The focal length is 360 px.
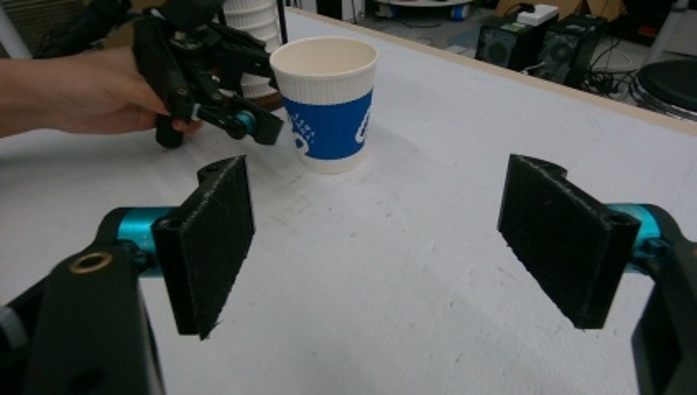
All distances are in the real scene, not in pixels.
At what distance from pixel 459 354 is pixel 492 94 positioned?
313mm

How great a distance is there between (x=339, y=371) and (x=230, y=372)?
0.056 meters

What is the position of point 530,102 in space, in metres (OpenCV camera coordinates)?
(0.199, -0.104, 0.387)

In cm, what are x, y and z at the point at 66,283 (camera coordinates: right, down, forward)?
(-4.9, 1.5, 6.1)

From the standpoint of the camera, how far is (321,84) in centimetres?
24.1

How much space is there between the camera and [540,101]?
0.388 meters

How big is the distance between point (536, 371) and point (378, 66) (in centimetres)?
39.7

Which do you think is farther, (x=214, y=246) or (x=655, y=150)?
(x=655, y=150)

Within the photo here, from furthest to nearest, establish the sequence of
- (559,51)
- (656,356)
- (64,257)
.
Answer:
(559,51) > (64,257) > (656,356)

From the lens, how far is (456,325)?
7.83 inches

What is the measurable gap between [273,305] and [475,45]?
273.3 cm

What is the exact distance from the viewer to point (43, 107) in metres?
0.260

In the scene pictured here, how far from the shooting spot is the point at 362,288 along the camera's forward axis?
21.9cm

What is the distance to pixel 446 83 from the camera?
42.9 centimetres

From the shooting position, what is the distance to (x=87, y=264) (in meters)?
0.068

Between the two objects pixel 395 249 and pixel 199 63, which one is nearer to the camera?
pixel 395 249

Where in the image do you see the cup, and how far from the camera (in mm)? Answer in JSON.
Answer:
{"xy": [329, 116], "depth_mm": 260}

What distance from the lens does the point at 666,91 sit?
0.824 m
